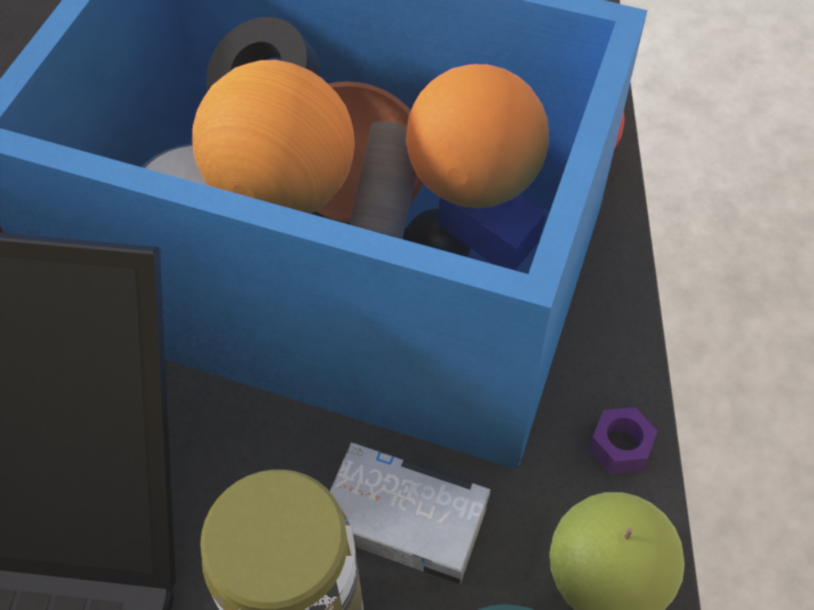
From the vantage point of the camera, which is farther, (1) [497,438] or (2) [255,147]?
(1) [497,438]

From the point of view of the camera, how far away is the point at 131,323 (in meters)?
0.474

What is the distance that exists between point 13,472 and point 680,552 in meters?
0.335

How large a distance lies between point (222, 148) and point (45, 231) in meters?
0.118

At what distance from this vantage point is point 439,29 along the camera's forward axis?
0.588 metres

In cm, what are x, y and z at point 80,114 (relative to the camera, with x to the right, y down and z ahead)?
(-18.3, -10.7, 57.6)

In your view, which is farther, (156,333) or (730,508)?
(730,508)

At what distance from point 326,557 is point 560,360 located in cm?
25.3

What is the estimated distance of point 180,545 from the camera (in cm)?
56.3

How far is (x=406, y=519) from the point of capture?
547 millimetres

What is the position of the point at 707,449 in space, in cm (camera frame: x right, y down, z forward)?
(46.8, 22.5, 160.1)

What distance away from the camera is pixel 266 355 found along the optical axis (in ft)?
1.888

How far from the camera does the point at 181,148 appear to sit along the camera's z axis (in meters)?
0.614

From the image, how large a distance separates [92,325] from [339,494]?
0.164 m

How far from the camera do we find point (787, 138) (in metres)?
1.952

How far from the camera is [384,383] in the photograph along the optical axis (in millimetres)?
554

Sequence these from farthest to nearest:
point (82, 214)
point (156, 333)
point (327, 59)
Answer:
point (327, 59) → point (82, 214) → point (156, 333)
